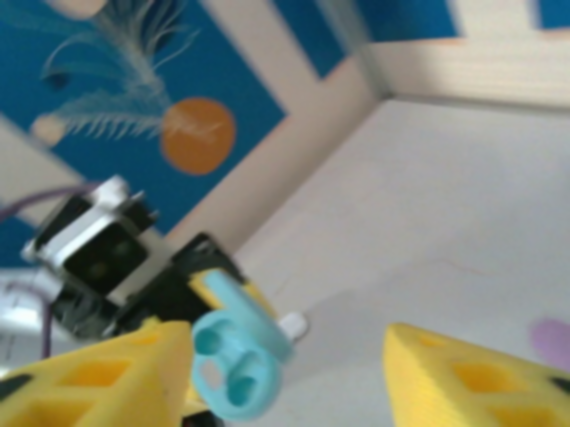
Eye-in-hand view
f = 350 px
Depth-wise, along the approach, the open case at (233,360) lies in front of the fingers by 2 inches.
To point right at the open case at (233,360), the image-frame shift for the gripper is down.
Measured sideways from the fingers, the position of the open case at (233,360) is 1 inch to the left.
